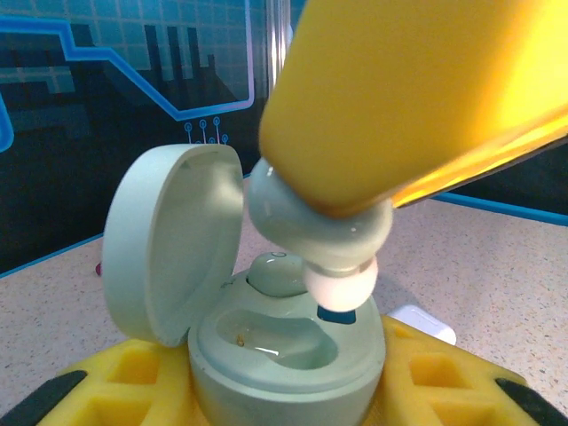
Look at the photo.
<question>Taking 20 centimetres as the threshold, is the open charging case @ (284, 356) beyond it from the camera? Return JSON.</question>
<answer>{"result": false}</answer>
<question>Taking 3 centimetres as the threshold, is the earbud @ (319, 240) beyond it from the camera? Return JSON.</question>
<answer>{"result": true}</answer>
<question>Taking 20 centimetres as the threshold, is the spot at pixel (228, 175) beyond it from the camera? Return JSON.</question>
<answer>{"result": false}</answer>
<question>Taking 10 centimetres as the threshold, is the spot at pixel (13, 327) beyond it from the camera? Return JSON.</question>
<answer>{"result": true}</answer>
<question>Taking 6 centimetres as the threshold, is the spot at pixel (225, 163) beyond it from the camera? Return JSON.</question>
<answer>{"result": true}</answer>
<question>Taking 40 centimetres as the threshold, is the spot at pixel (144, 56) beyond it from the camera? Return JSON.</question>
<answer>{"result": true}</answer>
